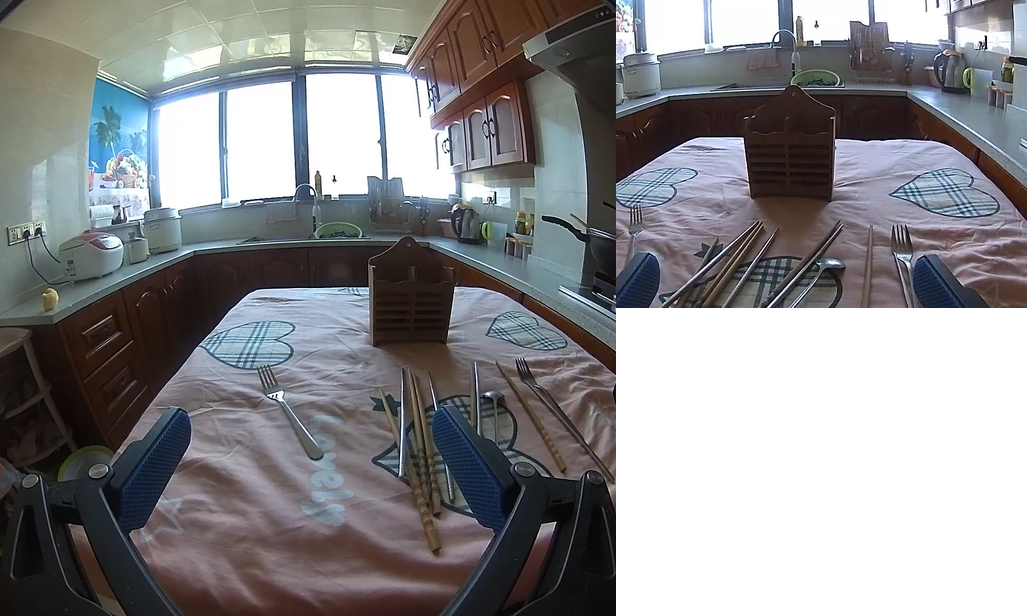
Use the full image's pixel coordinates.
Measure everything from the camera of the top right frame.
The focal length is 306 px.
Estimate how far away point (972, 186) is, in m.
0.499
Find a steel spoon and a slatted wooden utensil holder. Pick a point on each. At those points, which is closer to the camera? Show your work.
Steel spoon: pixel (830, 264), depth ~ 33.6 cm
Slatted wooden utensil holder: pixel (790, 151), depth ~ 49.6 cm
Comparison: 33.6 < 49.6
Closer: steel spoon
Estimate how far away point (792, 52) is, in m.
2.008
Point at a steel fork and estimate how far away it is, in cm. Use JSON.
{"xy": [908, 259], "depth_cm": 34.0}
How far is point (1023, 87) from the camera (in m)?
0.835
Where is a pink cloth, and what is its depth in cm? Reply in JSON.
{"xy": [1001, 253], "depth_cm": 31.0}
